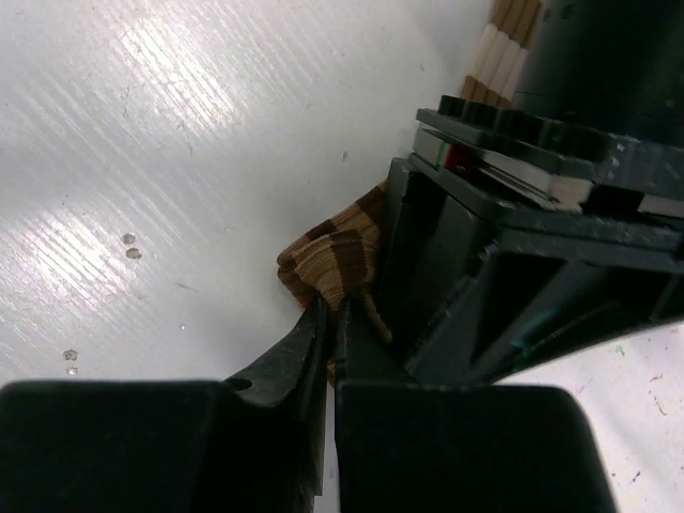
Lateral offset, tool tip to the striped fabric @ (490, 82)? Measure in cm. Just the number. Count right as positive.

+6.2

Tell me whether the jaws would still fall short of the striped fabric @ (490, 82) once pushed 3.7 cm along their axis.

yes

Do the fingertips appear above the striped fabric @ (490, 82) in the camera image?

no

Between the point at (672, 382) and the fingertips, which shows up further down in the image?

the point at (672, 382)

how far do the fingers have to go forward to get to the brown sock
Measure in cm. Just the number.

0.5

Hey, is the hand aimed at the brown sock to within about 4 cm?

yes

